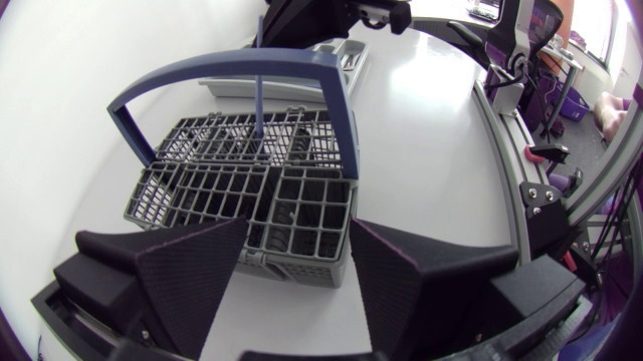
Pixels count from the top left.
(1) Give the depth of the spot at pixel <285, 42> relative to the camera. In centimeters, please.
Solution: About 15.8 centimeters.
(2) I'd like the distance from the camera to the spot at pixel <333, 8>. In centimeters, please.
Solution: Its depth is about 14.6 centimeters.
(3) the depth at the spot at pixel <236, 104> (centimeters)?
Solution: Depth: 47.3 centimeters.
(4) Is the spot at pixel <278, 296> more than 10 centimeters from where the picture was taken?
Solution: Yes.
